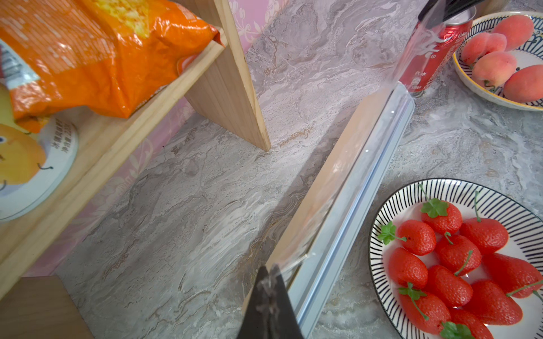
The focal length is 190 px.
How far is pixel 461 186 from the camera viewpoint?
24.5cm

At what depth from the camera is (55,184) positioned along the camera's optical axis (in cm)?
12.3

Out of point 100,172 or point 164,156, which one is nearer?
point 100,172

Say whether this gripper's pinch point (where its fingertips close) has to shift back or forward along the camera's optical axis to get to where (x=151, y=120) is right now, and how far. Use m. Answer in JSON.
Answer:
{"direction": "forward", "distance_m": 0.049}

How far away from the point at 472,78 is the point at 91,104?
49.5cm

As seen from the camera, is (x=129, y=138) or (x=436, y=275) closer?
(x=129, y=138)

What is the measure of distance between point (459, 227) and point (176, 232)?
1.316ft

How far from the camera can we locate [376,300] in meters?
0.243

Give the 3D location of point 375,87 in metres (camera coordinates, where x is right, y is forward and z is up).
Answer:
(0.207, 0.371, 0.145)

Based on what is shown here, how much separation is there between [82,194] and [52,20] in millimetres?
94

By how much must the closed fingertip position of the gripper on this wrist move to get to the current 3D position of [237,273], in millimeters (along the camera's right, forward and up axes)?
(-49, 190, -100)

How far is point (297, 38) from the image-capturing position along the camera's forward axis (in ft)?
1.528

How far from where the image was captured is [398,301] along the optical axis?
225mm

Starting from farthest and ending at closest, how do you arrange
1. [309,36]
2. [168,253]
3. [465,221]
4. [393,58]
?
[309,36] → [393,58] → [168,253] → [465,221]

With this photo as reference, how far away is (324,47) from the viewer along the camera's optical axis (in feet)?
1.439

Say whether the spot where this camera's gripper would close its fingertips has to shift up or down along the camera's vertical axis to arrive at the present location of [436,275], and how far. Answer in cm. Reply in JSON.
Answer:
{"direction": "down", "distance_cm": 6.5}

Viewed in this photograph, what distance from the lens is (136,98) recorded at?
127 millimetres

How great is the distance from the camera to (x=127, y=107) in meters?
0.126

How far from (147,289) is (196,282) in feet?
0.274

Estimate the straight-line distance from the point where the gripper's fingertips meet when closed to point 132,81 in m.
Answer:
0.135

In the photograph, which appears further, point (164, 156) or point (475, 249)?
point (164, 156)

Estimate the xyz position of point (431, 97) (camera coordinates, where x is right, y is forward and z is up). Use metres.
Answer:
(0.291, 0.343, 0.117)

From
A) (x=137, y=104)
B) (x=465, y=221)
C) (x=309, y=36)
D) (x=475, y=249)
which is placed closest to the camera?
(x=137, y=104)

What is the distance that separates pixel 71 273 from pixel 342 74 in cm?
61.4

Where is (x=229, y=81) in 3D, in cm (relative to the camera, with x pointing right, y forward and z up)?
(-4.8, 23.0, 9.7)

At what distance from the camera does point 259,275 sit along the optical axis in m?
0.096

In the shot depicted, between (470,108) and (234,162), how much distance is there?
1.370 ft
